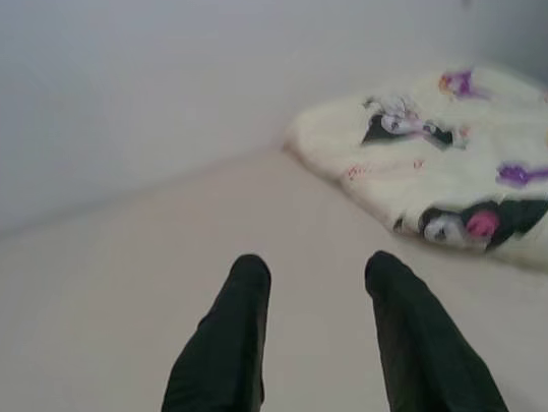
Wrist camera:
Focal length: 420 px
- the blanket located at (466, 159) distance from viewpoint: 766 millimetres
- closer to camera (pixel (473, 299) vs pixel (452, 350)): Pixel (452, 350)
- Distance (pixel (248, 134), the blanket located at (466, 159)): 456 millimetres
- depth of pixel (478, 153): 780 millimetres
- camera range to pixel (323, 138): 869 millimetres
